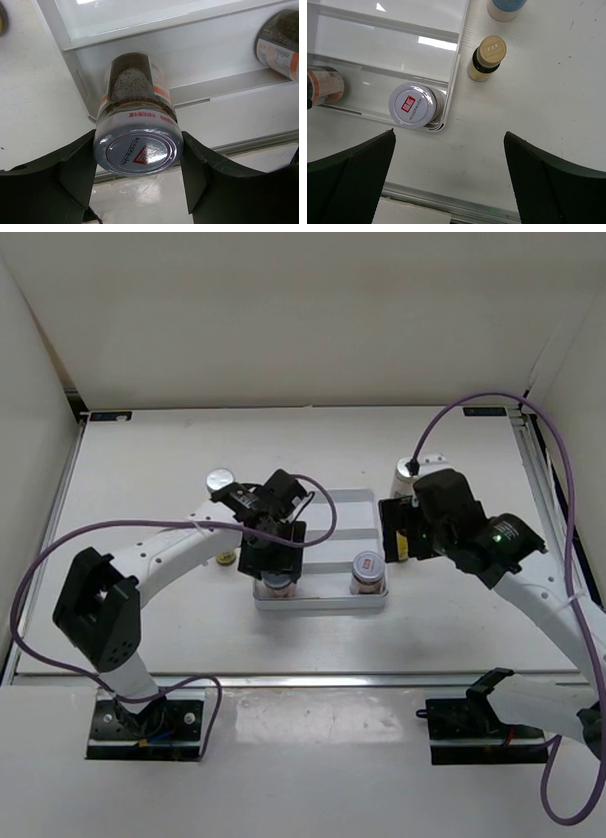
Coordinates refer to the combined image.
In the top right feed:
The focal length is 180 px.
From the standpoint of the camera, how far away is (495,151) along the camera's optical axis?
0.349 meters

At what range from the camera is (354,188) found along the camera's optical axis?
0.302 feet

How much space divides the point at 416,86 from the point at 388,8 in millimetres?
184

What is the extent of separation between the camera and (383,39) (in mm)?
325

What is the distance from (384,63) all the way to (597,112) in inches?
15.83

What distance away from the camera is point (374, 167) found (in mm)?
114

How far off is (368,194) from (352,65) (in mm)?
298

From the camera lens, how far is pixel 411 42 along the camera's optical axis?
32.4 centimetres

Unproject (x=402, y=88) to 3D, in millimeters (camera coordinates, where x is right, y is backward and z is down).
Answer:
(-71, -237, -35)

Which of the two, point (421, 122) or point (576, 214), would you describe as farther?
point (421, 122)

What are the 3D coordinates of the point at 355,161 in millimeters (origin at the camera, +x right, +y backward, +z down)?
(-52, -93, 24)

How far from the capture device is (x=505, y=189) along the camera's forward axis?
358 mm

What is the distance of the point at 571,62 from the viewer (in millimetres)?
326

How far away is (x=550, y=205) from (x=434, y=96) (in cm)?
19.7

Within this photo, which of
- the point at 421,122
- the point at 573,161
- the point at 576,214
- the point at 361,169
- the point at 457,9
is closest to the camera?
the point at 576,214

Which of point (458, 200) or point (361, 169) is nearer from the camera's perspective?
point (361, 169)

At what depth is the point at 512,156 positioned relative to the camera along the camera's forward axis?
0.416 ft
